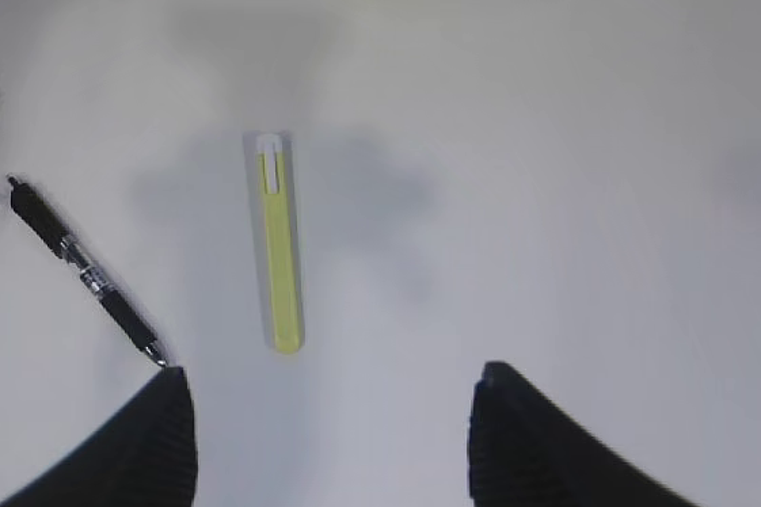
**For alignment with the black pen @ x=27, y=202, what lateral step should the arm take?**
left 171 mm

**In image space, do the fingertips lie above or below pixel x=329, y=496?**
above

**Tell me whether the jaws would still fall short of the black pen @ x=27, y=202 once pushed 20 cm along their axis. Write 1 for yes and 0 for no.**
1

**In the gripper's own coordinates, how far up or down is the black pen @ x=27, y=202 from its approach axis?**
down 68 mm

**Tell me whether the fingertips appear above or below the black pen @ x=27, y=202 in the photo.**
below

